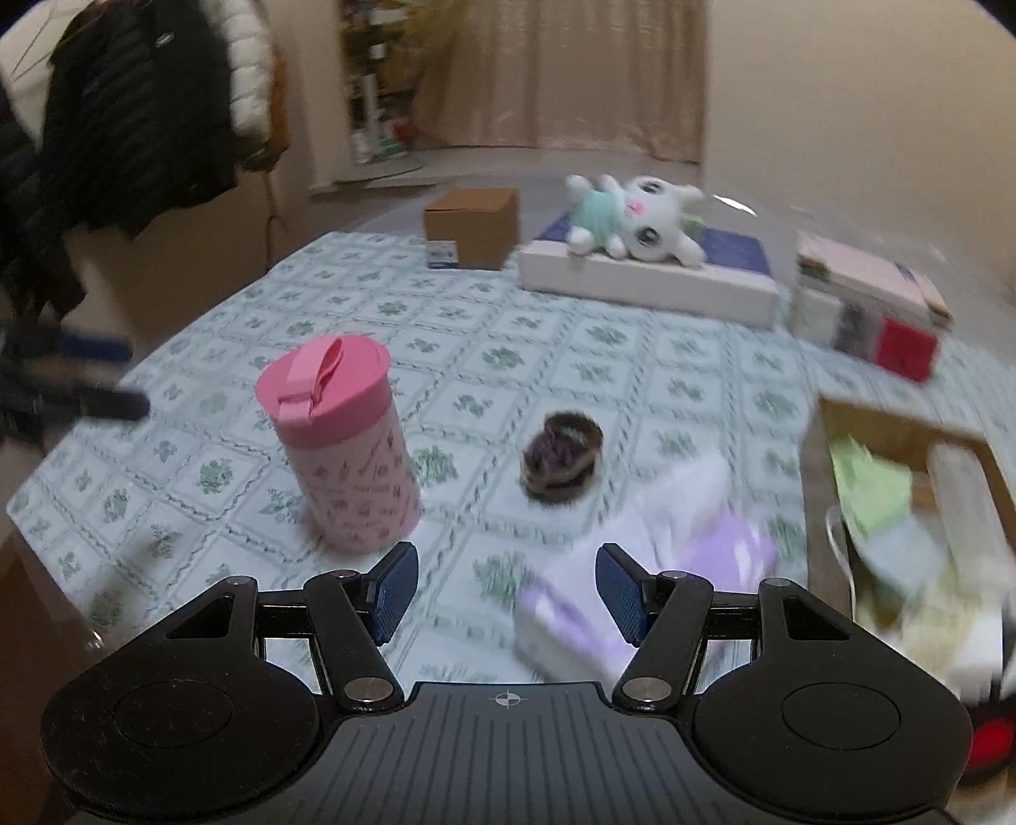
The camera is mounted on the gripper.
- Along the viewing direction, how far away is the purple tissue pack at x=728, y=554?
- 23.7 centimeters.
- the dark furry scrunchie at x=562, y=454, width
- 6.1 centimeters.
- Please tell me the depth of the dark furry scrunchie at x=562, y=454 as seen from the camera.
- 35.8 centimeters.
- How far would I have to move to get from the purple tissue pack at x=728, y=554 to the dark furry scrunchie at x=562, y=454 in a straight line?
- 15.4 centimeters.
